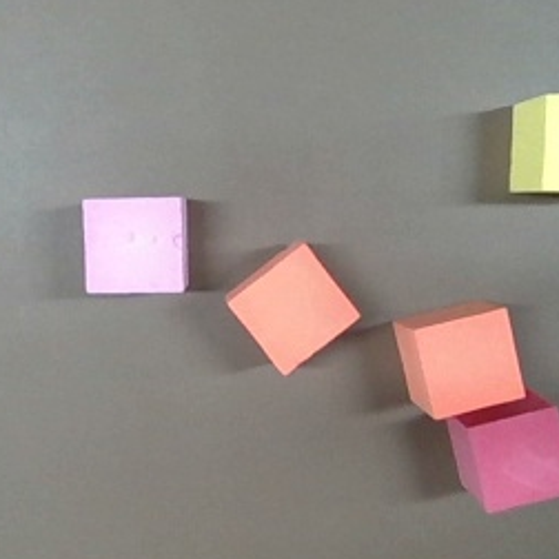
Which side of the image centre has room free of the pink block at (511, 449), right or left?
Left.
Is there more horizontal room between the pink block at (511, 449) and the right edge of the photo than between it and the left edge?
No.
